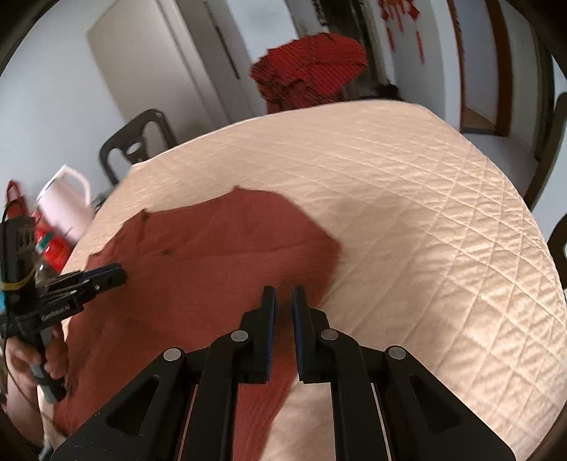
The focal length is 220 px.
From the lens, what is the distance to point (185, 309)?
152mm

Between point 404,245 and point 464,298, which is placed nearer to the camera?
point 464,298

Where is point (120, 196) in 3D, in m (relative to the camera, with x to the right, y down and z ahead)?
(-0.419, -0.108, 0.449)

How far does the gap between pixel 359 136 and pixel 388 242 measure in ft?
0.626

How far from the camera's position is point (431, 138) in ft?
0.730

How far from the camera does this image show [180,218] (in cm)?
25.3

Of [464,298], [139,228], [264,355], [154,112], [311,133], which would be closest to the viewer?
[264,355]

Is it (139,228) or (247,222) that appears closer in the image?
(247,222)

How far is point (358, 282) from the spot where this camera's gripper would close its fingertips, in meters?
0.050

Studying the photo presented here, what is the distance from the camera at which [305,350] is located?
0.073 meters

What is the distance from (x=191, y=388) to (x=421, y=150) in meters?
0.300

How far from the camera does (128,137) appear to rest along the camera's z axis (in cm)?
62.0

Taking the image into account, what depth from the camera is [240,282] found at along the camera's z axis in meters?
0.156

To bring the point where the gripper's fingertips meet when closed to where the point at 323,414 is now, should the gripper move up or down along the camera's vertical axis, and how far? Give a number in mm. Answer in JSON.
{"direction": "down", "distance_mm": 59}

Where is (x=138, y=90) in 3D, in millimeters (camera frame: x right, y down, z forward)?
(-663, -683, 673)

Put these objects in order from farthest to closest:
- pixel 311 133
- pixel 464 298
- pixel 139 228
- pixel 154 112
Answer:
1. pixel 154 112
2. pixel 311 133
3. pixel 139 228
4. pixel 464 298

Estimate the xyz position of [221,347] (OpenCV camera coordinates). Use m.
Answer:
(-0.022, 0.039, 0.069)

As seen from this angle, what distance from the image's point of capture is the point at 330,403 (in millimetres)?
93

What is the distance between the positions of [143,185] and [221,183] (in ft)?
0.907

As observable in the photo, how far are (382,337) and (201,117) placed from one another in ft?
3.486

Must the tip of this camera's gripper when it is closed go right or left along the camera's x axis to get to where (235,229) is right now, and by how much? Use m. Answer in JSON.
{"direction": "left", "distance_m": 0.044}

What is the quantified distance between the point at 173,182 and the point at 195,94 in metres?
0.698

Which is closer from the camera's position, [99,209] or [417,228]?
[417,228]

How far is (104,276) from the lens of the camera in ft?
0.517

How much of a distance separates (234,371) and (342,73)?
2.698 ft

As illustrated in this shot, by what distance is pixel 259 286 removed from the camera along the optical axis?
0.150 meters

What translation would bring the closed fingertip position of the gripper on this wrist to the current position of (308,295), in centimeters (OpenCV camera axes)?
(1.6, 0.0, 0.9)
